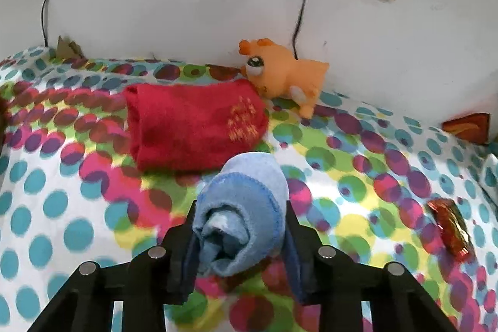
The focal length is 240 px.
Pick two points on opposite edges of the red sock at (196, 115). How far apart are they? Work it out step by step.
Real size ≈ 5.3 cm
Endpoints: (195, 85), (198, 171)
Size in pixels = sqrt((198 - 195)^2 + (171 - 85)^2) = 86 px
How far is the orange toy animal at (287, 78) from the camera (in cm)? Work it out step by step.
Real size ≈ 6.2 cm
Endpoints: (246, 62), (320, 92)
Size in pixels = sqrt((320 - 246)^2 + (92 - 62)^2) = 80 px
Distance from the camera = focal length * real size / size in pixels = 240 * 6.2 / 80 = 18.6 cm
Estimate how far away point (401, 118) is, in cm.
21.7
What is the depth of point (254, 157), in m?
0.106
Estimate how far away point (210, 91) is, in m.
0.147
